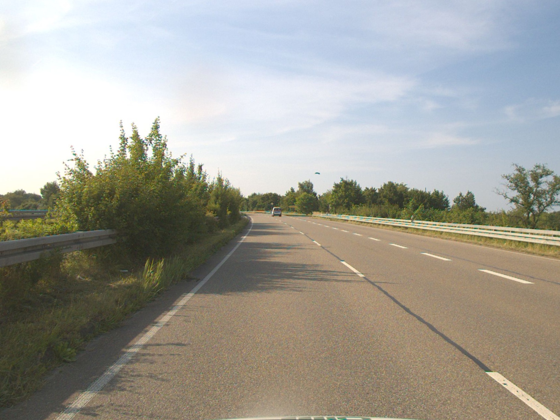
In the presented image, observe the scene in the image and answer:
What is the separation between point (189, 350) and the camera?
6.38 metres

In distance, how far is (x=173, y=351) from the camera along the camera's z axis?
6268 mm

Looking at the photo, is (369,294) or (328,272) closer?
(369,294)

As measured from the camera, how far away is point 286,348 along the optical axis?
6.45 m

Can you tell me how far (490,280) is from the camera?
13.3 meters

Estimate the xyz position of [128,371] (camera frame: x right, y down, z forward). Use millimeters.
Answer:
(-1451, 1478, 5471)

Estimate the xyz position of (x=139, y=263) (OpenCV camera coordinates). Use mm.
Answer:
(-3249, 1187, 13186)

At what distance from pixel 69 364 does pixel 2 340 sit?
697 mm

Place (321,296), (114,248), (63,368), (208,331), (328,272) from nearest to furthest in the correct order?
(63,368), (208,331), (321,296), (114,248), (328,272)

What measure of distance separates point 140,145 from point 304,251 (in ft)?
30.6

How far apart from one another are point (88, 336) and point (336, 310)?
3856mm

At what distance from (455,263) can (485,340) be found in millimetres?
11036

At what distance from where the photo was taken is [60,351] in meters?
5.71

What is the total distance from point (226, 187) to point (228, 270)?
23396 millimetres

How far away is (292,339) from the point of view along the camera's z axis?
6806 mm

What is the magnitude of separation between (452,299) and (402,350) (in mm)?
4316

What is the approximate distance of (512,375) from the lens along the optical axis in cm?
535

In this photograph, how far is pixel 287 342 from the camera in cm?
669

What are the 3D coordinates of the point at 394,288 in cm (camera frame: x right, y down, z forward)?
(235, 154, 1156)

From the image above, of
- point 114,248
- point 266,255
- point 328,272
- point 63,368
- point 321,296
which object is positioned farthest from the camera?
point 266,255

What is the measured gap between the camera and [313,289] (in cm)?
1128

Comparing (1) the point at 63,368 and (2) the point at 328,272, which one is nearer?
(1) the point at 63,368

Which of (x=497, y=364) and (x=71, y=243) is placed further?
(x=71, y=243)
